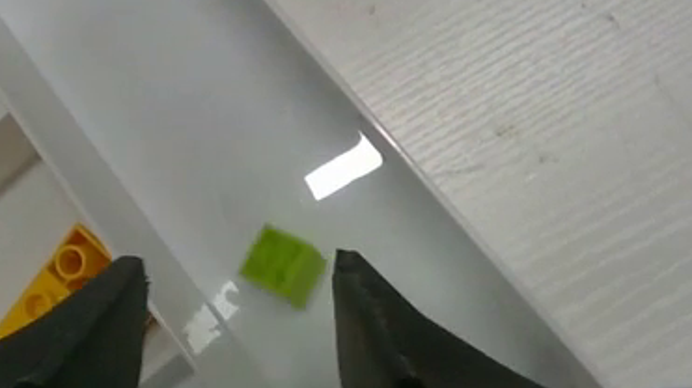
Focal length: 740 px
To grasp the green brick, the jaws have to slide right.
Along the camera's viewing axis, the green brick is 21.1 cm out.
